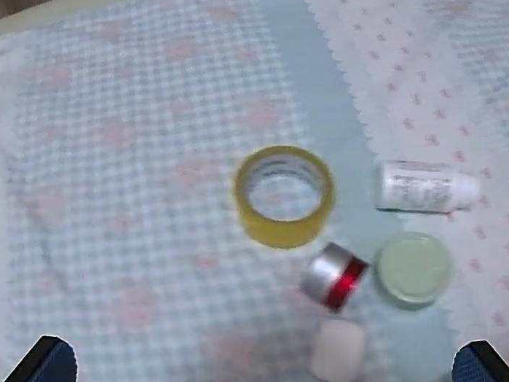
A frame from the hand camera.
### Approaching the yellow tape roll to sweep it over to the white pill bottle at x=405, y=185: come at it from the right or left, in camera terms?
left

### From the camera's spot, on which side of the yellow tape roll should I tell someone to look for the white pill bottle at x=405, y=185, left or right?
right

